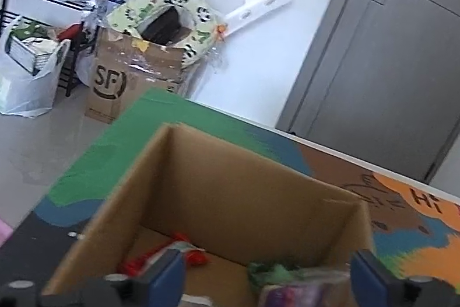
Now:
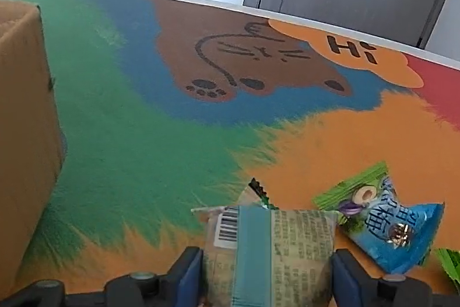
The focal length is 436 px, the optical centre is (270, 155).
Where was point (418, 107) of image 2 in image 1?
out of view
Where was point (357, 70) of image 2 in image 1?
[430, 218]
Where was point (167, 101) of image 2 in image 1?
hidden
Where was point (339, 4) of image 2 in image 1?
[366, 126]
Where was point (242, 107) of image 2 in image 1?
[380, 242]
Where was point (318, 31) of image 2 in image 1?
[403, 184]
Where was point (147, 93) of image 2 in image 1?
hidden
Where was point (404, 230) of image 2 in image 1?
out of view
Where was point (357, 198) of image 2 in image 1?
hidden
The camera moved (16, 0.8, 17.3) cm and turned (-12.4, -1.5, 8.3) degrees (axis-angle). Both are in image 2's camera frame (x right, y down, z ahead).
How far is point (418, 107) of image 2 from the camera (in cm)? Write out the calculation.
Same point in image 1: out of view, so can't triangulate
Estimated depth ~ 36.7 cm
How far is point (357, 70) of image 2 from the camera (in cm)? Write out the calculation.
Same point in image 1: (430, 218)
Lens distortion: too large to triangulate
Estimated depth ~ 39.0 cm
